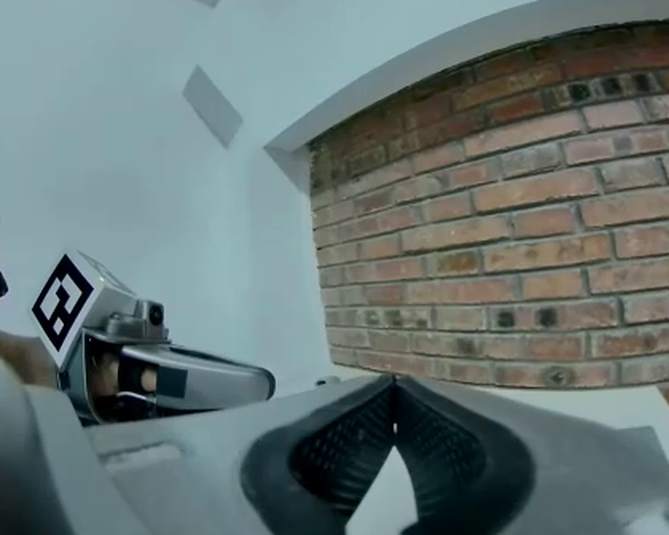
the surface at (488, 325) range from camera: 40.4 centimetres.
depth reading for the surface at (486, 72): 35.6 centimetres.
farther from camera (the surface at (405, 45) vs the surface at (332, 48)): The surface at (332, 48).
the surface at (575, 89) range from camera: 23.7 centimetres.
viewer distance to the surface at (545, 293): 32.4 centimetres.
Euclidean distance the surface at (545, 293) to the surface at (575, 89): 40.2 centimetres.
